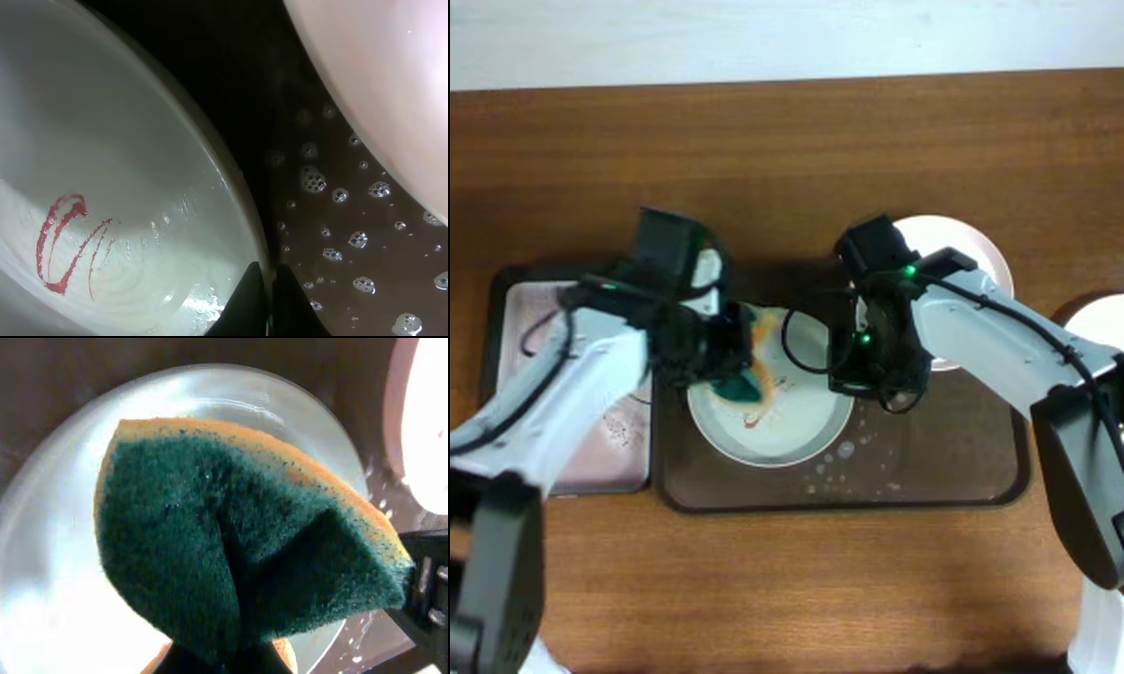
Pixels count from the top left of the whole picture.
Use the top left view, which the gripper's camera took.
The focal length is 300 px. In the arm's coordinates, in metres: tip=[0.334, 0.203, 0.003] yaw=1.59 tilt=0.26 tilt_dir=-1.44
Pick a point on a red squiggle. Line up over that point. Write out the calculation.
Red squiggle: at (58, 287)
Where the gripper would land: (274, 261)
Gap right in the picture ≈ -0.102 m
Gap up in the picture ≈ -0.038 m
Picture right, in the arm's axes = (cos(yaw), sin(yaw)) = (cos(1.59), sin(1.59)) = (-0.019, 1.000)
Picture up, in the arm's axes = (-sin(yaw), cos(yaw)) = (-1.000, -0.019)
Move = gap right × picture right + gap up × picture up = -0.102 × (-0.019, 1.000) + (-0.038) × (-1.000, -0.019) = (0.040, -0.101) m
New position = tip + move = (0.334, 0.203) + (0.040, -0.101) = (0.374, 0.102) m
Distance to move = √(0.040² + (-0.101)²) = 0.109 m
Lined up already (within 0.02 m)? 0.109 ≥ 0.02, so no
